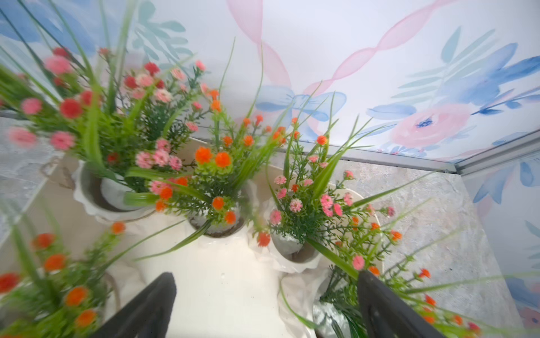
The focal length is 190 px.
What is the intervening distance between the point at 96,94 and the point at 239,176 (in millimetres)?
98

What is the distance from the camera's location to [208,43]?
215mm

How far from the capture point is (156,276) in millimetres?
227

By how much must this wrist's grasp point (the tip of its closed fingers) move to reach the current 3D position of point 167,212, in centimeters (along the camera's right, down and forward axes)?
(-7.2, -2.3, 4.2)

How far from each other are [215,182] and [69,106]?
87 millimetres

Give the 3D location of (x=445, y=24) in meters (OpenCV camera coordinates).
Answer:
(0.196, -0.151, 0.206)

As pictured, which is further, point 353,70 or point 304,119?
point 304,119

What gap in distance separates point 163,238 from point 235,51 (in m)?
0.235

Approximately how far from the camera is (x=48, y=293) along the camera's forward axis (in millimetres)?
105

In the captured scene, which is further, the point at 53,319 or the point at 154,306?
the point at 53,319

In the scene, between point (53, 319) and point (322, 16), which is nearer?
point (53, 319)

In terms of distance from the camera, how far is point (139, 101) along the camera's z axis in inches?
5.03

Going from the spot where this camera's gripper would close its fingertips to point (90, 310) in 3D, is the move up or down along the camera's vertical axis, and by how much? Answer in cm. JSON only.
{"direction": "down", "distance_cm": 2.7}

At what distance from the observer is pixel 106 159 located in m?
0.129

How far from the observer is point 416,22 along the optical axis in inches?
8.03

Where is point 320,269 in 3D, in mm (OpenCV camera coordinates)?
(58, 99, 204)

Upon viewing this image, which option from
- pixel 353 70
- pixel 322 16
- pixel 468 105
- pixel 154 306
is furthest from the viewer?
pixel 468 105

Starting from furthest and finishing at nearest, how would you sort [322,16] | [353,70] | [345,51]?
[353,70] → [345,51] → [322,16]

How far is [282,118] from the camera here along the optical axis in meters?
0.327

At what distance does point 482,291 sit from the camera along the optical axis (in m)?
0.354

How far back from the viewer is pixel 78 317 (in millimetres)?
107

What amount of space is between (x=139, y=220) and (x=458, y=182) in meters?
0.641

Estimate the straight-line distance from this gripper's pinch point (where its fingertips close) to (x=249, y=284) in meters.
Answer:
0.182

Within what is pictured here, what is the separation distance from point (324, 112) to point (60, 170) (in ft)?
1.105

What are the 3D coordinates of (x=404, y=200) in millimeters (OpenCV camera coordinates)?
(282, 55, 384)

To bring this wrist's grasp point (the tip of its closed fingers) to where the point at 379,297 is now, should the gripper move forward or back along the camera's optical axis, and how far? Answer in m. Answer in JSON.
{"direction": "back", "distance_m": 0.018}

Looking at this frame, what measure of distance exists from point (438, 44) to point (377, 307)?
292mm
